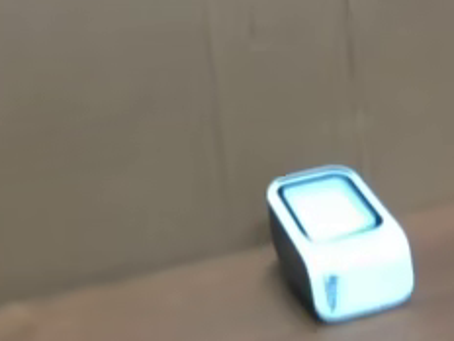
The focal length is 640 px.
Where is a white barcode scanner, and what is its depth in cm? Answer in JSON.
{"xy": [339, 240], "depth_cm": 53.2}
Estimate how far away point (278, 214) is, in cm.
56.4
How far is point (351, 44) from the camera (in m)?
0.638
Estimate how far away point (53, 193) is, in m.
0.653
